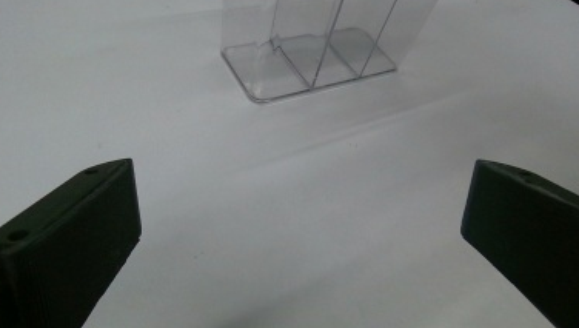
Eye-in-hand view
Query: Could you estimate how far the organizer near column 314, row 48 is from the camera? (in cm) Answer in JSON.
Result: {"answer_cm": 19.6}
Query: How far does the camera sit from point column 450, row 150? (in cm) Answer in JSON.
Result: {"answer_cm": 22.1}
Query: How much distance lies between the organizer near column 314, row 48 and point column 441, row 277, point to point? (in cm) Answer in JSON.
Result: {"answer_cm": 14.0}
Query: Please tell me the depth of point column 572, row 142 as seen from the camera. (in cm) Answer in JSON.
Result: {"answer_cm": 25.5}
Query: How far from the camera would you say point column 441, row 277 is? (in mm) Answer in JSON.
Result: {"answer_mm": 165}
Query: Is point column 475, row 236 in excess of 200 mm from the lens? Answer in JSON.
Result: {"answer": false}
